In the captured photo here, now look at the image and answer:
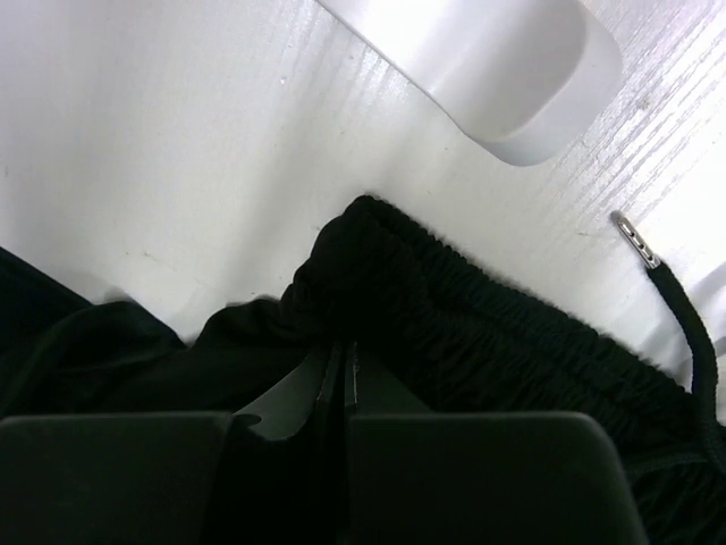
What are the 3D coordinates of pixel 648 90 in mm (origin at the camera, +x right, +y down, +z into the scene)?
(66, -43, 103)

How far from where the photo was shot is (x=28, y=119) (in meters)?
0.14

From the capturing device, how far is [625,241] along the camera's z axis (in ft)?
0.41

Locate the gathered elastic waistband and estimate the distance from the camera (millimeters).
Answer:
[454, 307], 134 millimeters

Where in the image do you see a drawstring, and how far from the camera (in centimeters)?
[686, 307], 12.5 centimeters

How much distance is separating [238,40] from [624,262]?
0.401 ft

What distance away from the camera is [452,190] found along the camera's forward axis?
12.7 cm

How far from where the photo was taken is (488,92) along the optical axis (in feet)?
0.30

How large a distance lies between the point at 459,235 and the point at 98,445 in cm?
11.4

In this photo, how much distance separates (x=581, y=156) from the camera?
11.4 cm

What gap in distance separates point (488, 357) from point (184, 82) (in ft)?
0.39

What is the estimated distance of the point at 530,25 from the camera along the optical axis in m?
0.09

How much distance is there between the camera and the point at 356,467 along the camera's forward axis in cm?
3.2

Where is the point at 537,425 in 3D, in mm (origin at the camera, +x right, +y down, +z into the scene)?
(13, 11, 33)

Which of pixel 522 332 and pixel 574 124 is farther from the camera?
pixel 522 332

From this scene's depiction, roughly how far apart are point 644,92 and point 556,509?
10.8cm

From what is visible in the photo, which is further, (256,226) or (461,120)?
(256,226)

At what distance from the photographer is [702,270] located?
123 mm

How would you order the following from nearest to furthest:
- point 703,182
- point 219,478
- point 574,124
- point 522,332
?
1. point 219,478
2. point 574,124
3. point 703,182
4. point 522,332
